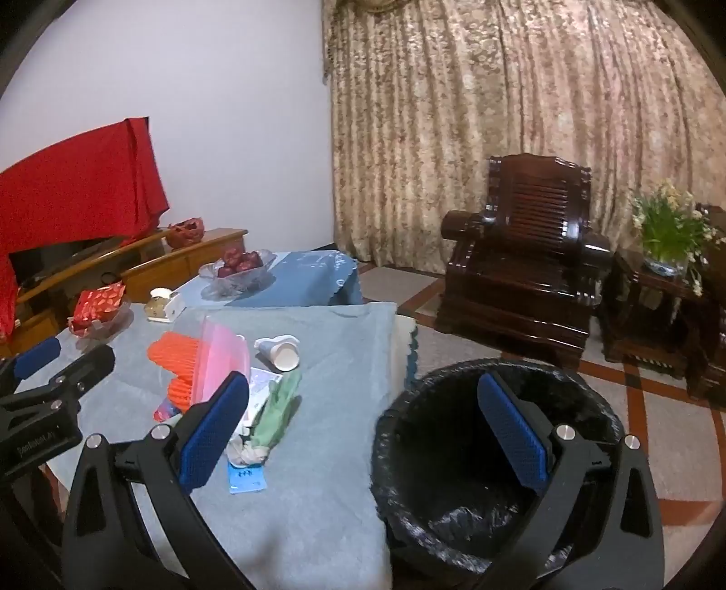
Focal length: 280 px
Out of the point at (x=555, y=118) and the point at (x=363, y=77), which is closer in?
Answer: point at (x=555, y=118)
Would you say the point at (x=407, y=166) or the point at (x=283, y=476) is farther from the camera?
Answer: point at (x=407, y=166)
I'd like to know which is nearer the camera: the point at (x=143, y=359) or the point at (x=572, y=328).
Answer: point at (x=143, y=359)
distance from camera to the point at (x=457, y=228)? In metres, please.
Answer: 1.22
